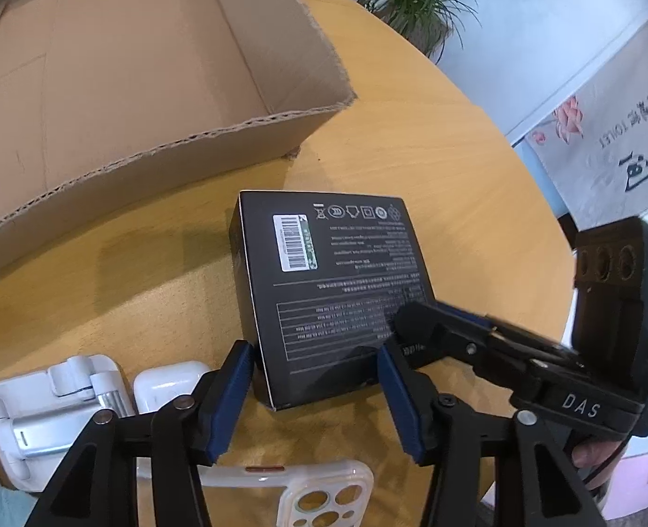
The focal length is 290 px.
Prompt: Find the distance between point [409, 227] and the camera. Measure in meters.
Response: approx. 0.186 meters

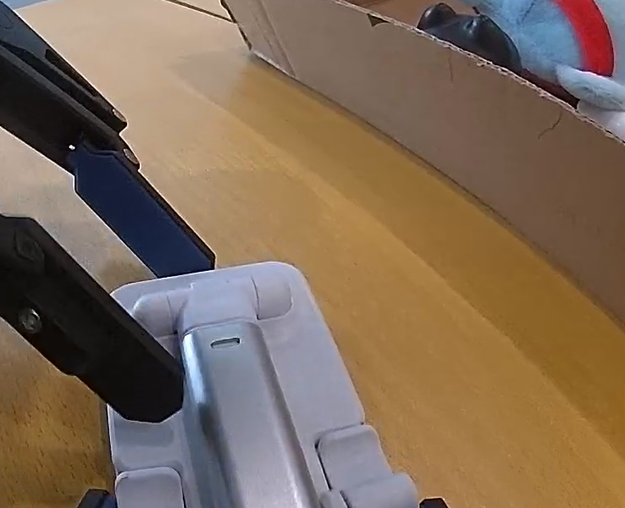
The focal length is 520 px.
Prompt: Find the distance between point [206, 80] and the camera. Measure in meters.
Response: approx. 0.332 meters

